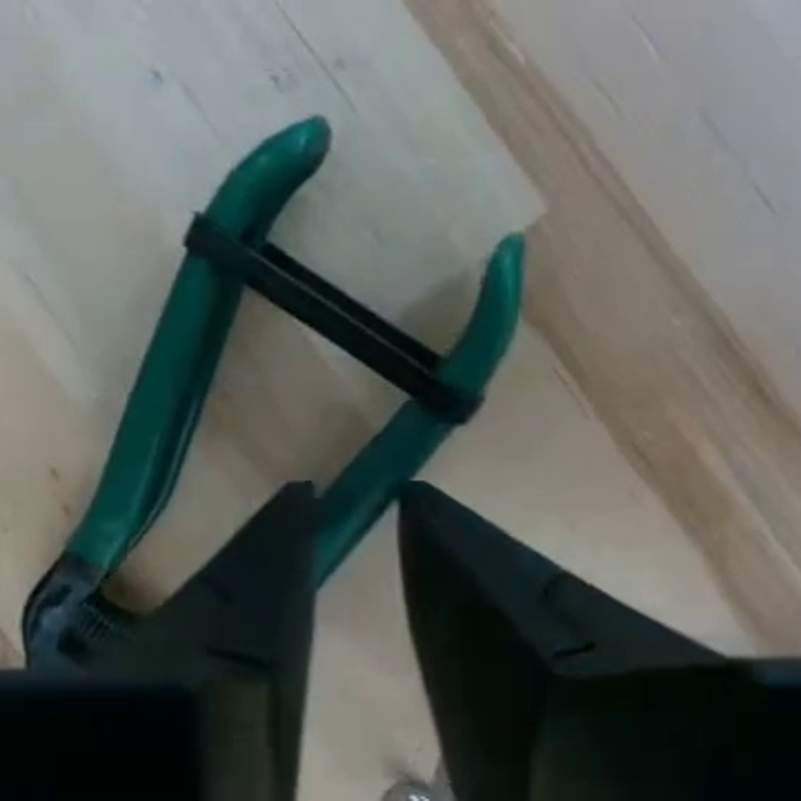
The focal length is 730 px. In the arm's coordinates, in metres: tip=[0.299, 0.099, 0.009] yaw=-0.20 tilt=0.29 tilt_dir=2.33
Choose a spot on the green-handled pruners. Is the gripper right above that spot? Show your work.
Green-handled pruners: at (167, 383)
Going straight down, the gripper lands at: (371, 517)
Error right in the image ≈ -0.031 m
Error up in the image ≈ 0.019 m
Image right, in the arm's axes = (cos(yaw), sin(yaw)) = (cos(-0.20), sin(-0.20)) = (0.980, -0.199)
Image up, in the arm's axes = (-sin(yaw), cos(yaw)) = (0.199, 0.980)
Move = error right × image right + error up × image up = -0.031 × (0.980, -0.199) + 0.019 × (0.199, 0.980) = (-0.027, 0.025) m
Goal = tip + move = (0.299, 0.099) + (-0.027, 0.025) = (0.272, 0.124) m
Length of the move = √((-0.027)² + 0.025²) = 0.037 m
Lined up (within 0.02 m)? 0.037 ≥ 0.02, so no
